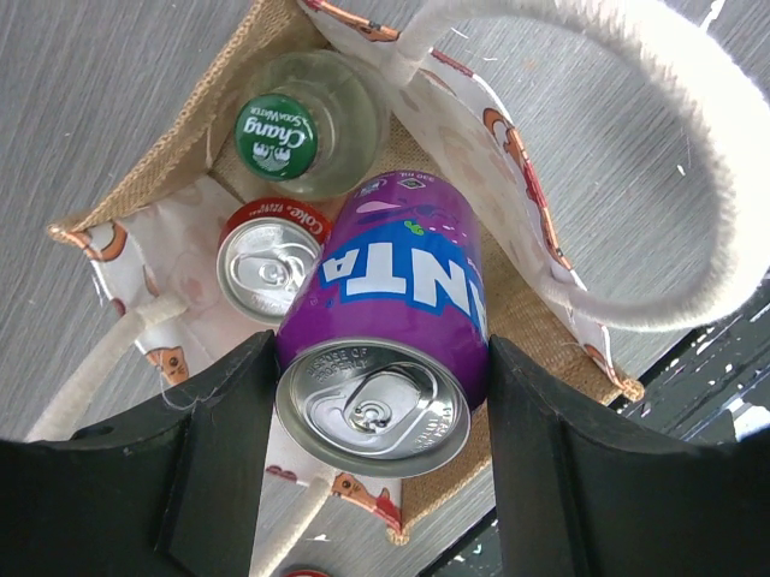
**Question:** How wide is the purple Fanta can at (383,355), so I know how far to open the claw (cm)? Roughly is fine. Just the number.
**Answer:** 6

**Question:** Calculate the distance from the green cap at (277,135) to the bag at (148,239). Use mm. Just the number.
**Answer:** 102

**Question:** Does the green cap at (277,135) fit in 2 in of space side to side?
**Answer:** yes

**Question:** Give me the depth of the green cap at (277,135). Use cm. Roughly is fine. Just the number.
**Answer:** 15

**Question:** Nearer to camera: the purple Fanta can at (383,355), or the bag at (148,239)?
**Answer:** purple Fanta can

